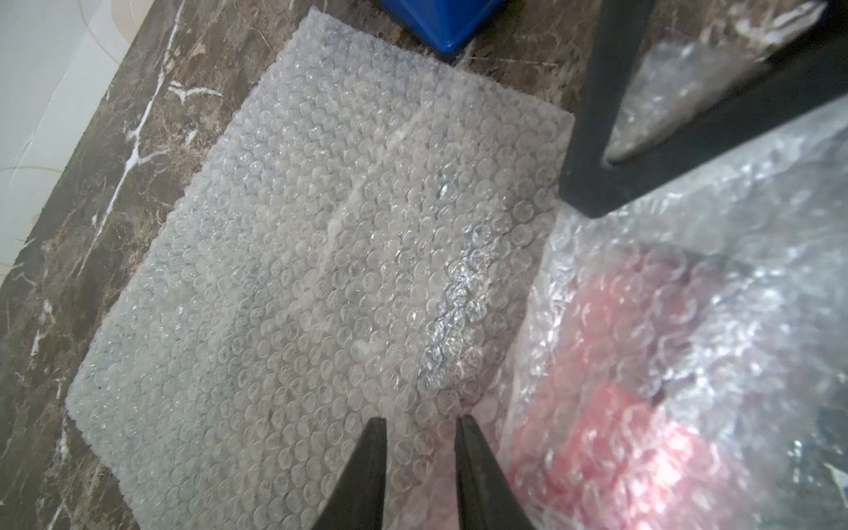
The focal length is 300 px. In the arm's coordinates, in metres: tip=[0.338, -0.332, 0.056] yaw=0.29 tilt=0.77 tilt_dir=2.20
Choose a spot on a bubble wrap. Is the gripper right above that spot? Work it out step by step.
Bubble wrap: pixel (322, 300)
Spot straight below the gripper: (450, 406)
Error right in the image ≈ -0.071 m
Error up in the image ≈ 0.048 m
Image right, in the arm's axes = (cos(yaw), sin(yaw)) = (cos(0.29), sin(0.29)) = (0.958, 0.286)
Image up, in the arm's axes = (-sin(yaw), cos(yaw)) = (-0.286, 0.958)
Move = error right × image right + error up × image up = -0.071 × (0.958, 0.286) + 0.048 × (-0.286, 0.958) = (-0.082, 0.026) m
Target = tip + move = (0.338, -0.332) + (-0.082, 0.026) = (0.256, -0.306) m
Distance to move = √((-0.082)² + 0.026²) = 0.086 m
Lined up (within 0.02 m)? 0.086 ≥ 0.02, so no
